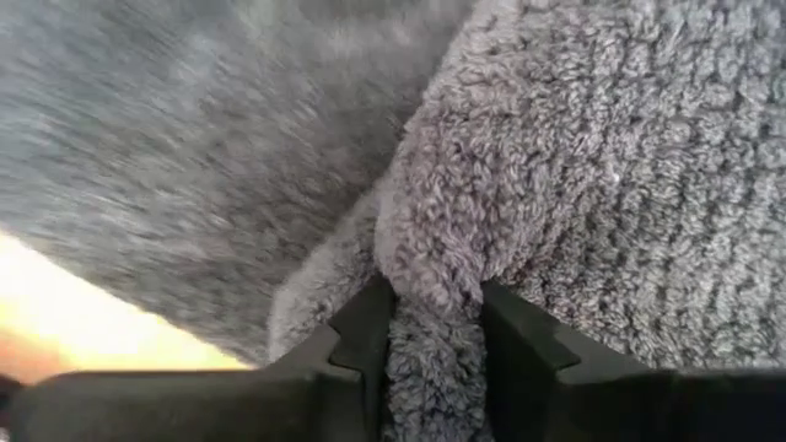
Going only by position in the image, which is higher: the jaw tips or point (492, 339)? The jaw tips.
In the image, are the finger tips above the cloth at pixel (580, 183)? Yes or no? No.
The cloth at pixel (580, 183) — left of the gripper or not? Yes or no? No.
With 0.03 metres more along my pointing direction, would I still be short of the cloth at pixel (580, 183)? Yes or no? No.
